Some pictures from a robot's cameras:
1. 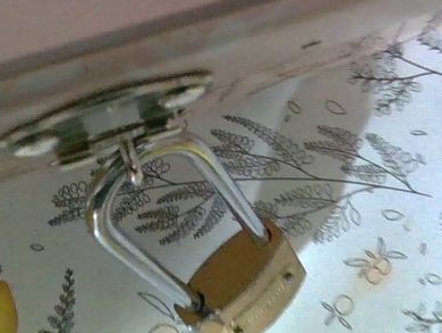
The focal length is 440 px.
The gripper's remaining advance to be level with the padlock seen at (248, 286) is 0.3 inches.
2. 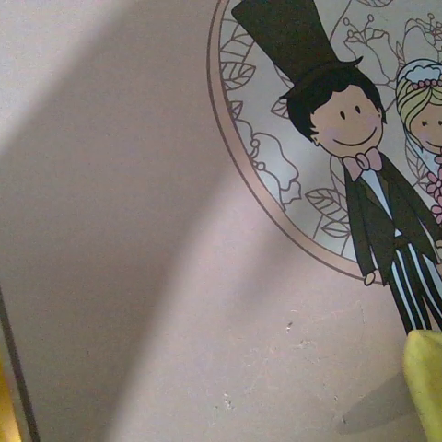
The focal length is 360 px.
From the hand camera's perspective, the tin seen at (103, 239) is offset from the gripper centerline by 1.2 inches up.
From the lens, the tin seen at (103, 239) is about 3.4 inches away.
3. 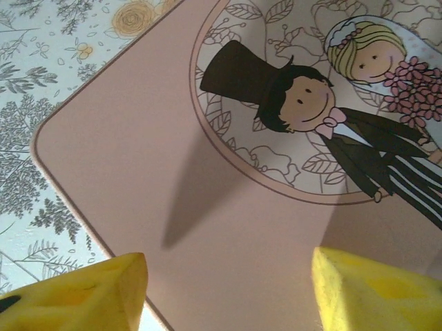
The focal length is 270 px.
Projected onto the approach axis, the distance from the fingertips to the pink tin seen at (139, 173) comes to 1.1 inches.
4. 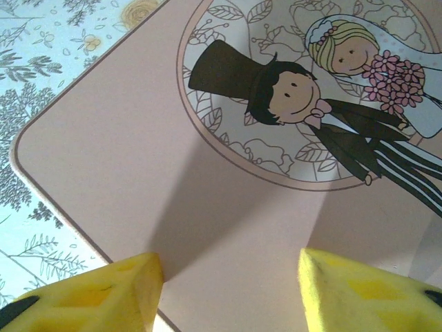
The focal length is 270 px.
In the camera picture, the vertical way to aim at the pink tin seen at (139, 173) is up.
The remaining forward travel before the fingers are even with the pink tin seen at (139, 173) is 1.0 inches.
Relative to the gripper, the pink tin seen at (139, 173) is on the left.
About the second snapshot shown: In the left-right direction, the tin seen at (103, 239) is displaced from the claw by 1.1 inches to the left.
